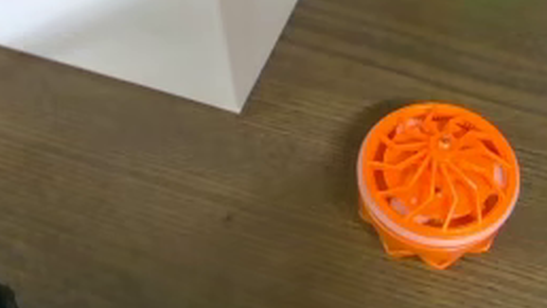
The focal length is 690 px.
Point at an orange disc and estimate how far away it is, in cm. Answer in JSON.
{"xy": [435, 158], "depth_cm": 22.2}
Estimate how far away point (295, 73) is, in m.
0.28
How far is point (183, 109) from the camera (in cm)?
26.2
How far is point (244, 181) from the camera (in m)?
0.24
